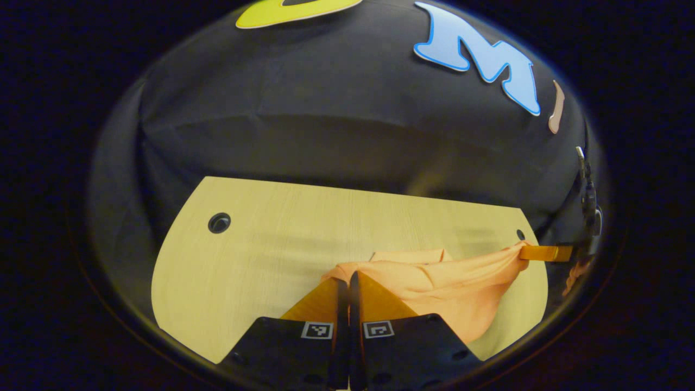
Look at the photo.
**Compute the depth of the surface at <472, 92> in camera coordinates. (Unit: millimetres) Number only.**
324

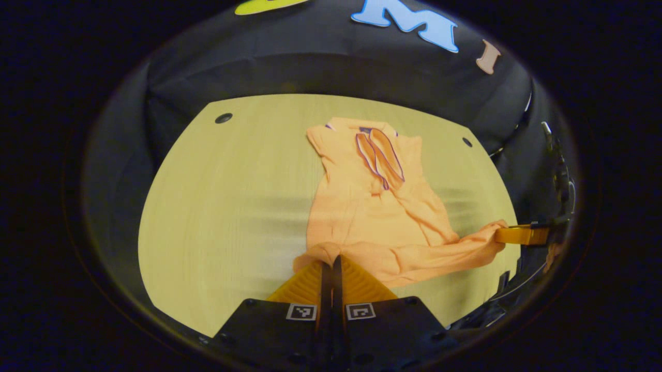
**Compute the depth of the pale wooden desk @ <223, 207> in camera coordinates. (Unit: millimetres) Number only.**
214

